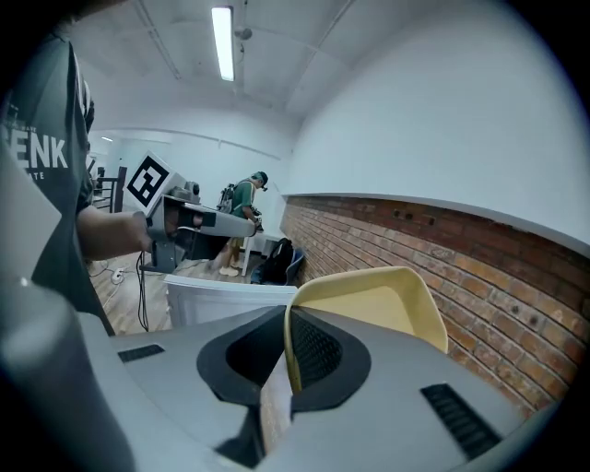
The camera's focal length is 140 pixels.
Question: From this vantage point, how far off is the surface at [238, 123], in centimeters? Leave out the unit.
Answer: 215.1

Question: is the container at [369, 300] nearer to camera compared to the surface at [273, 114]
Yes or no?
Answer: Yes

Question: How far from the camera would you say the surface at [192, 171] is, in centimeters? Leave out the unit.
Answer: 220.5

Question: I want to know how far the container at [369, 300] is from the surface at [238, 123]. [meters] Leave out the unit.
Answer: 3.235

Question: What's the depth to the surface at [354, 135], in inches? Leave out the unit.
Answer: 33.7

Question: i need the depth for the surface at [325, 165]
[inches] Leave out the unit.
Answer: 47.3

